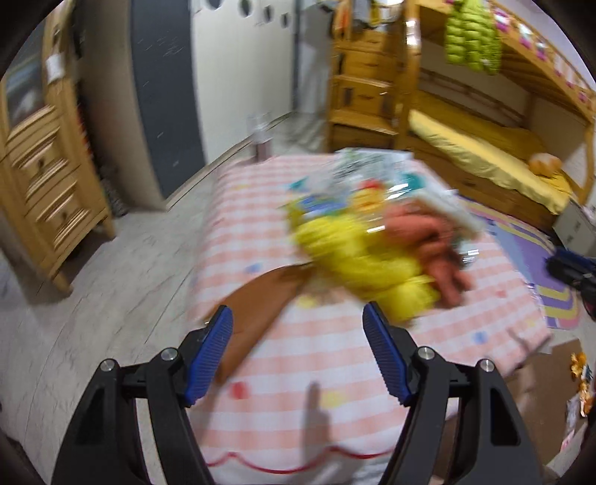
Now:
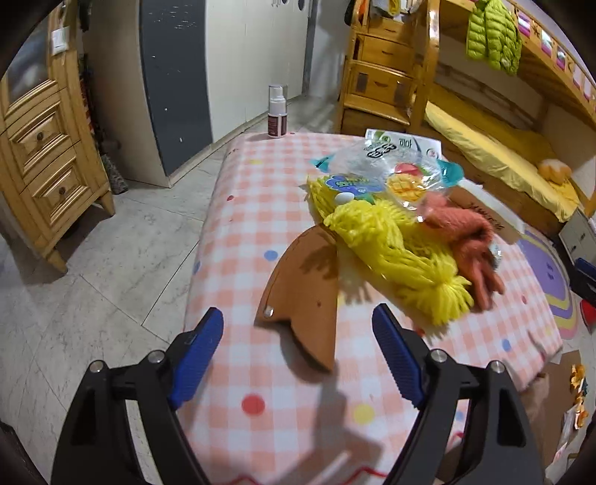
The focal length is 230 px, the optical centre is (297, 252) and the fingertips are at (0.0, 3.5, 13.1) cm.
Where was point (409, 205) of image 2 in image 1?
[369, 217]
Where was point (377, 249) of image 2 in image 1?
[338, 258]
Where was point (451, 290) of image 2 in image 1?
[407, 290]
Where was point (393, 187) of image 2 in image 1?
[356, 202]
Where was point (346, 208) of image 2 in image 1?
[309, 225]
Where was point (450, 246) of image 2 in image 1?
[408, 250]
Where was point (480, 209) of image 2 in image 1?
[436, 214]
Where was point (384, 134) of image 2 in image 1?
[355, 152]
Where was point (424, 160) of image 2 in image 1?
[388, 174]
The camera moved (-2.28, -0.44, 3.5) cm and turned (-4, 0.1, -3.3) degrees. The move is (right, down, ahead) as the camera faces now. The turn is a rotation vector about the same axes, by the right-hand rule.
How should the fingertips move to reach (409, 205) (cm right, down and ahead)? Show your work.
In image 1: (369, 217)
Lens distortion: too large to triangulate
Depth ≈ 17.4 cm
Right of the camera ≈ 9.4 cm
Down from the camera ≈ -4.0 cm
Offset = (right, down, depth) - fingertips = (9.4, -4.0, 17.4) - (0.0, 3.5, 13.1) = (9.4, -7.5, 4.3) cm
Is that point where the fingertips would close? no
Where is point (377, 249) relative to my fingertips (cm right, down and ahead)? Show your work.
In image 1: (338, 258)
Lens distortion: too large to triangulate
Depth ≈ 15.9 cm
Right of the camera ≈ 5.8 cm
Down from the camera ≈ -0.2 cm
Offset = (right, down, depth) - fingertips = (5.8, -0.2, 15.9) - (0.0, 3.5, 13.1) = (5.8, -3.7, 2.8) cm
Is that point where the fingertips would close? no
